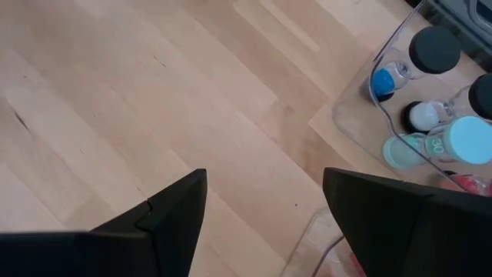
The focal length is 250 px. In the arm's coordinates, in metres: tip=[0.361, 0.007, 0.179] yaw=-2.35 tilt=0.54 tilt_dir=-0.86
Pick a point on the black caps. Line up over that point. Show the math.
Black caps: at (435, 49)
Spot straight below the gripper: (246, 181)
Offset right in the image: about 0.175 m
Offset up in the image: about 0.122 m
Image right, in the arm's axes = (cos(yaw), sin(yaw)) = (cos(-2.35), sin(-2.35)) = (-0.703, -0.711)
Image up, in the arm's axes = (-sin(yaw), cos(yaw)) = (0.711, -0.703)
Move = offset right * image right + offset up * image up = 0.175 * (-0.703, -0.711) + 0.122 * (0.711, -0.703) = (-0.036, -0.210) m
New position = tip + move = (0.361, 0.007) + (-0.036, -0.210) = (0.325, -0.203) m
Length of the move = sqrt((-0.036)^2 + (-0.210)^2) = 0.213 m
Already lined up (within 0.02 m)? 0.213 >= 0.02, so no
